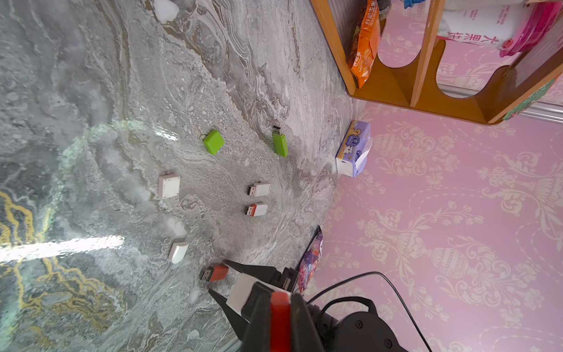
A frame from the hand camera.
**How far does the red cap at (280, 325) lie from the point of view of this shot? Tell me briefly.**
Roughly 3.2 inches.

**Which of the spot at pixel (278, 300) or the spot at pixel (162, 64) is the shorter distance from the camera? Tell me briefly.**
Going with the spot at pixel (278, 300).

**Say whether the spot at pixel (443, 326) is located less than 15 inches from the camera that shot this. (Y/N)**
N

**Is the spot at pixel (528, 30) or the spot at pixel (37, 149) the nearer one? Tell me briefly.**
The spot at pixel (37, 149) is closer.

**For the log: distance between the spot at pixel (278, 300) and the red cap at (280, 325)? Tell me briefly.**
Roughly 0.3 inches in a straight line.

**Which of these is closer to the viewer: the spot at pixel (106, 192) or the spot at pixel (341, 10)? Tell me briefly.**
It looks like the spot at pixel (106, 192) is nearer.

